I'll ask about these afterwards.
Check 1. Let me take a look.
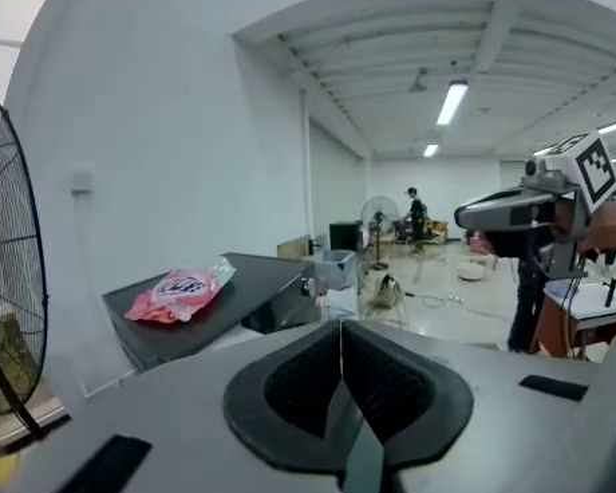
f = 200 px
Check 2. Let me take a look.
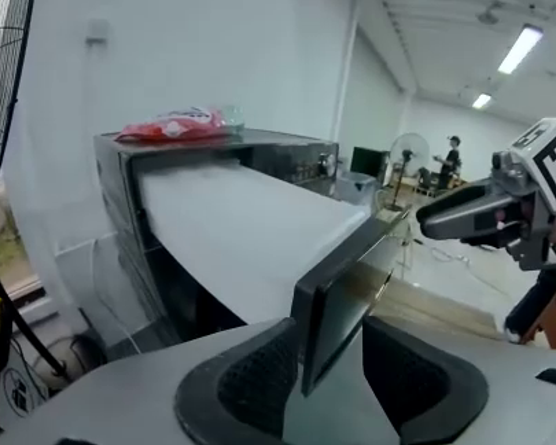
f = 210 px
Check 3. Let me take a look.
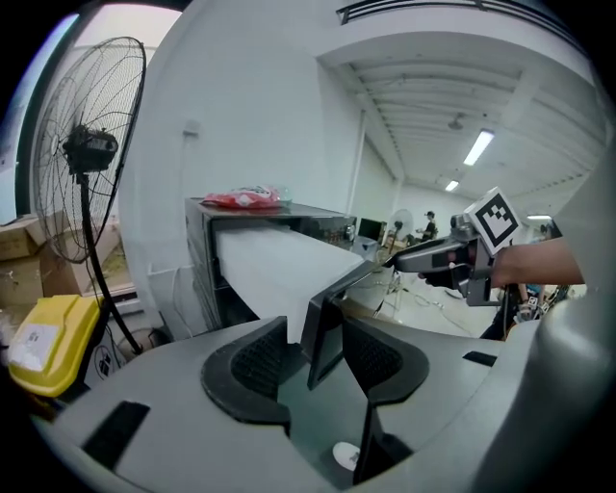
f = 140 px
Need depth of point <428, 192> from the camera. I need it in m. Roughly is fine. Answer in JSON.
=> {"answer_m": 4.1}
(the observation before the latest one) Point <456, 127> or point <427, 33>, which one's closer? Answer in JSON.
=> {"answer": "point <427, 33>"}
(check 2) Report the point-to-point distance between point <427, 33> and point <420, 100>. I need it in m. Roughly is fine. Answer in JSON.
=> {"answer_m": 2.8}
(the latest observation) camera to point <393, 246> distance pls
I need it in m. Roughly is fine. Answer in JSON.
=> {"answer_m": 3.8}
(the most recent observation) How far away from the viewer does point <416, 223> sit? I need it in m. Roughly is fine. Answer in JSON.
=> {"answer_m": 4.5}
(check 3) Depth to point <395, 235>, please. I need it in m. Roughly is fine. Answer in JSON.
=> {"answer_m": 3.6}
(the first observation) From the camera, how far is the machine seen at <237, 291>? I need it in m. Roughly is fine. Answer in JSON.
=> {"answer_m": 0.6}
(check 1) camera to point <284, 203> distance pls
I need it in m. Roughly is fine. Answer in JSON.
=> {"answer_m": 1.9}
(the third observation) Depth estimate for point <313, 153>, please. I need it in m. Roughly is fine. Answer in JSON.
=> {"answer_m": 1.3}
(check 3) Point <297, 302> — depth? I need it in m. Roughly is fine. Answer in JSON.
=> {"answer_m": 0.1}
